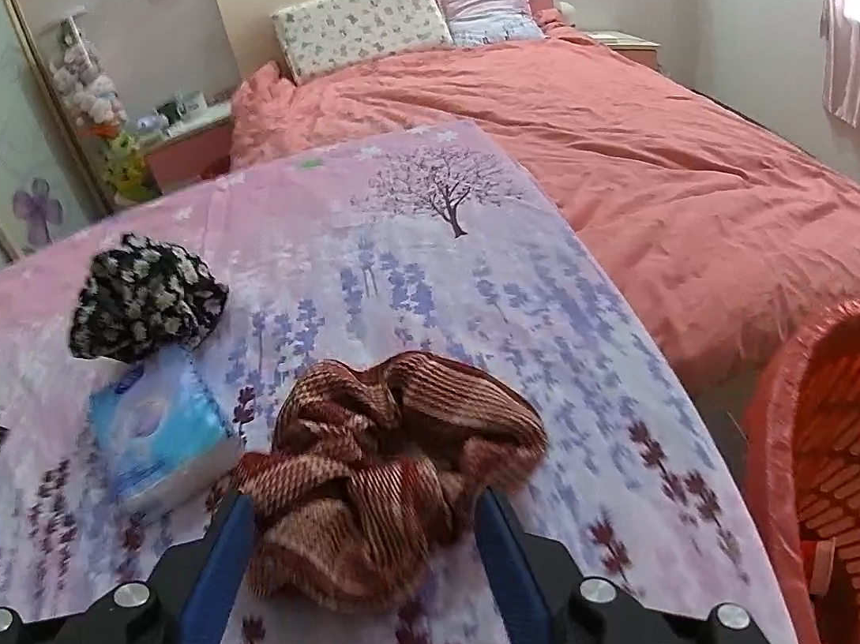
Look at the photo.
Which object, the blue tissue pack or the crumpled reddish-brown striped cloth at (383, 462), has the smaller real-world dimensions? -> blue tissue pack
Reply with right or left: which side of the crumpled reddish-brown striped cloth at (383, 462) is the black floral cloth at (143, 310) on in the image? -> left
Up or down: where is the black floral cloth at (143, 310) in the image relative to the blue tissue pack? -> up
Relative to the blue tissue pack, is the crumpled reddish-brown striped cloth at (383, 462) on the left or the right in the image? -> right
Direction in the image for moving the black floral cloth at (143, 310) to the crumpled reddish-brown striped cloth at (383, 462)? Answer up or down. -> down
